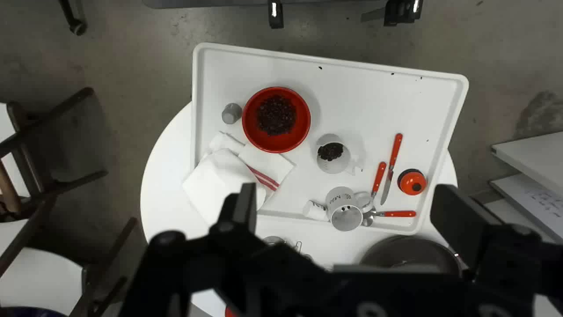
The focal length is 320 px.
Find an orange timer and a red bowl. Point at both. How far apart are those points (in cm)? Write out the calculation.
Orange timer: pixel (412, 182), depth ≈ 80.8 cm
Red bowl: pixel (282, 143), depth ≈ 82.5 cm
Gap in the image plane ≈ 34.1 cm
Depth gap = 82.5 - 80.8 = 1.7 cm
Straight-line distance = √(gap in the image plane² + depth gap²) = √(34.1² + 1.7²) = 34.1 cm
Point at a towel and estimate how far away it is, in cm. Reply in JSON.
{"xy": [224, 176], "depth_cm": 81.8}
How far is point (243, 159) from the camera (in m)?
0.847
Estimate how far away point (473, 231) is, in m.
0.129
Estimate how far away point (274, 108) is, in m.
0.813
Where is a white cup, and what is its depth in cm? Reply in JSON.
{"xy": [314, 210], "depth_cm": 89.8}
